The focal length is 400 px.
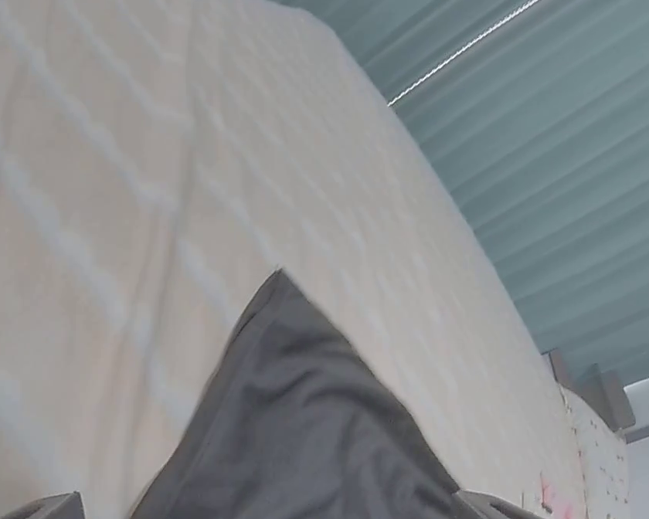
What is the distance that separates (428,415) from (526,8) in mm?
1446

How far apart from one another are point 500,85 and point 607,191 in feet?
1.900

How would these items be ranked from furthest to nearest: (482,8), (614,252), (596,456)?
(614,252), (482,8), (596,456)

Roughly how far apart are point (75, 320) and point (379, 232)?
43.1cm

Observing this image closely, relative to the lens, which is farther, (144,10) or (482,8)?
(482,8)

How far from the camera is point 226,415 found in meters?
0.205

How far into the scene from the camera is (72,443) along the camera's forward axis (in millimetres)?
138

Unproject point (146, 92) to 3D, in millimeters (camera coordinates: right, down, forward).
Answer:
(-143, -142, 303)

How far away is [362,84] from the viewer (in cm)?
106.1

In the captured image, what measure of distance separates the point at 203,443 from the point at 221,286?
0.107 meters

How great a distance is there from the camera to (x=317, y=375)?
28.0 centimetres

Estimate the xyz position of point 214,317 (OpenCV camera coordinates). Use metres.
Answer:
(-0.068, 0.036, 0.241)

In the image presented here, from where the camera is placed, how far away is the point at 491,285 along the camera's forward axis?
3.623ft

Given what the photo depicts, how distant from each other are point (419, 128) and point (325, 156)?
1.086 metres

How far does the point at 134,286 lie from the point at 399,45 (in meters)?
1.484

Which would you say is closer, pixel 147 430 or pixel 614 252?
pixel 147 430

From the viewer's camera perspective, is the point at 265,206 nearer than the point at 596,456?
Yes

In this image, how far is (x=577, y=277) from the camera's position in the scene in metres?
1.601

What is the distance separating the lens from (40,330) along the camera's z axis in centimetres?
15.1

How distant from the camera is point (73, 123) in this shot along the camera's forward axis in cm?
22.6

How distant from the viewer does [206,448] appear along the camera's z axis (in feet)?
0.607

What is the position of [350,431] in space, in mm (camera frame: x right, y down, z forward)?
(21, 127, 283)

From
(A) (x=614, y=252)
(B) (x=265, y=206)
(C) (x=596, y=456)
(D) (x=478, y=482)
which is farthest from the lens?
(A) (x=614, y=252)
